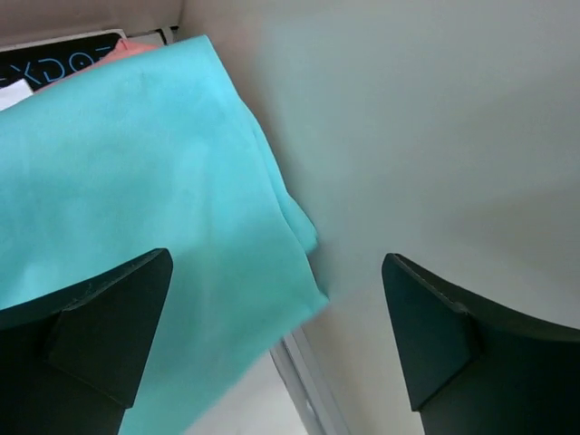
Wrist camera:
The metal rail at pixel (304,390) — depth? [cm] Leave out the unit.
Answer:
29.2
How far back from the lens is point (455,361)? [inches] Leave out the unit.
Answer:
3.4
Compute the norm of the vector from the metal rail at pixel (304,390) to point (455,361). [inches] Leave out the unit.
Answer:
9.1
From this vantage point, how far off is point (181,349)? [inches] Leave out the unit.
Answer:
9.3
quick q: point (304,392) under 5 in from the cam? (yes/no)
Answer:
no
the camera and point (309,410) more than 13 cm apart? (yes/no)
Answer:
yes
